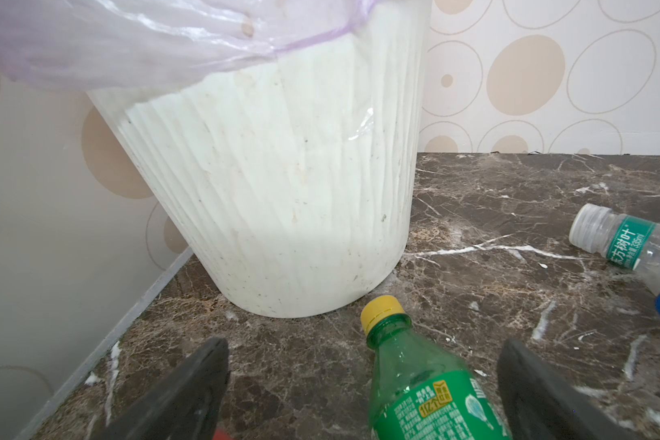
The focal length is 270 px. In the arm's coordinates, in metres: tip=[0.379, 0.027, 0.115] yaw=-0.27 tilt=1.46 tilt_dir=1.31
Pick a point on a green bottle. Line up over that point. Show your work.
Green bottle: pixel (427, 398)
Where the gripper would land: (371, 436)
Gap right in the picture ≈ 0.027 m
Gap up in the picture ≈ 0.007 m
Picture right, in the arm's axes = (cos(yaw), sin(yaw)) = (cos(-0.27), sin(-0.27)) = (0.964, -0.267)
Picture up, in the arm's axes = (-sin(yaw), cos(yaw)) = (0.267, 0.964)
Move = gap right × picture right + gap up × picture up = 0.027 × (0.964, -0.267) + 0.007 × (0.267, 0.964) = (0.028, 0.000) m
New position = tip + move = (0.379, 0.027) + (0.028, 0.000) = (0.407, 0.027) m
Length of the move = √(0.028² + 0.000²) = 0.028 m
Lined up to begin with (within 0.02 m)? 0.028 ≥ 0.02, so no
